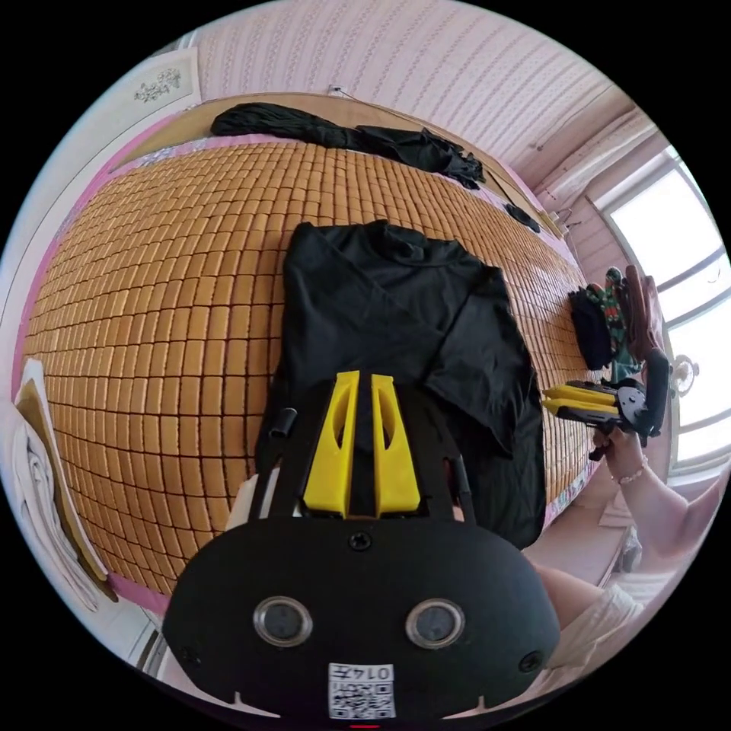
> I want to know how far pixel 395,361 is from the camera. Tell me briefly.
The range from the camera to pixel 395,361 is 29.3 cm.
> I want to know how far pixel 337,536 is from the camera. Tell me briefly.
The range from the camera to pixel 337,536 is 4.6 cm.
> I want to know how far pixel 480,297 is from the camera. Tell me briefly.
The range from the camera to pixel 480,297 is 39.2 cm.
